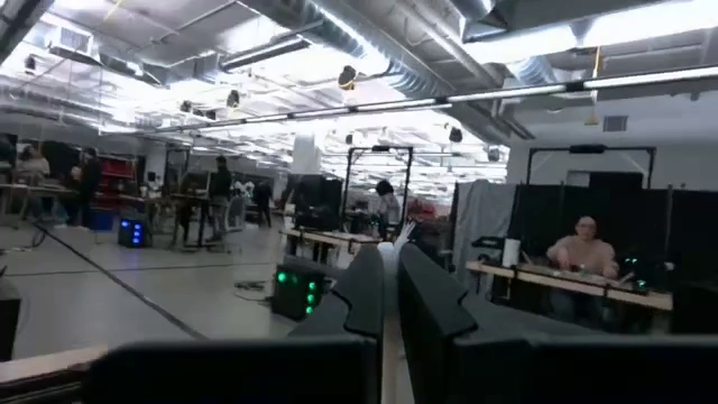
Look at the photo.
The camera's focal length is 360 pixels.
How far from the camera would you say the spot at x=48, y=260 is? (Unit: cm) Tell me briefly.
Measured from the camera, the spot at x=48, y=260 is 435.5 centimeters away.
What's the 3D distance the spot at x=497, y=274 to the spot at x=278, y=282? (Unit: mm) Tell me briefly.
Taking depth into account, the spot at x=497, y=274 and the spot at x=278, y=282 are 2138 millimeters apart.
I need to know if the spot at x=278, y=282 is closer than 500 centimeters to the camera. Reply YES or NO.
YES.
